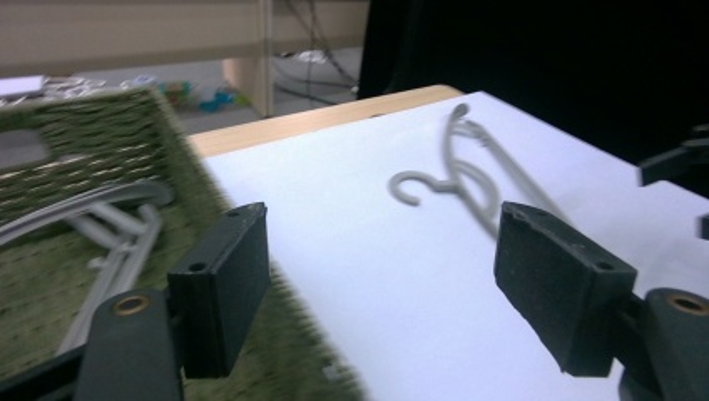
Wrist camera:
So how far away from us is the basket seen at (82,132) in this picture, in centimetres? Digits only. 30.6
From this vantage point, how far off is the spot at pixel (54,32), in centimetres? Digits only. 124.5
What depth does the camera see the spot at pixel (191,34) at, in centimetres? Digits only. 146.6
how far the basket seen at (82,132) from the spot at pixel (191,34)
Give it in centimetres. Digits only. 138.5
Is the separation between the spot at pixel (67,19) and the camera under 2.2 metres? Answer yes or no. Yes.
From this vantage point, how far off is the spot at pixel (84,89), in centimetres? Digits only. 188.5
